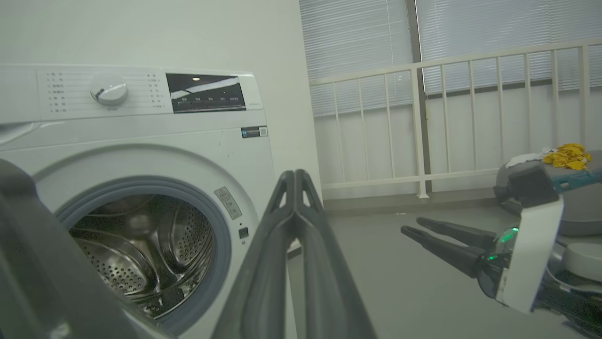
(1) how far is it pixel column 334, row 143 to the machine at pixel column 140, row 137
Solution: about 69.2 inches
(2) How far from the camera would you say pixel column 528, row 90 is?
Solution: about 61.7 inches
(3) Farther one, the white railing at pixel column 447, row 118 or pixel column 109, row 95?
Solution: the white railing at pixel column 447, row 118
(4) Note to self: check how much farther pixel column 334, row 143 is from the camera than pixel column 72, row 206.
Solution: about 66.4 inches
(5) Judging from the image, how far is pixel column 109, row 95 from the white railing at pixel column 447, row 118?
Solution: about 80.4 inches
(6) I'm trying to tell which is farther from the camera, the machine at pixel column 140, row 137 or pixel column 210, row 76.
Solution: pixel column 210, row 76
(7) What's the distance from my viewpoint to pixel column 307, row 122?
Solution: about 55.5 inches
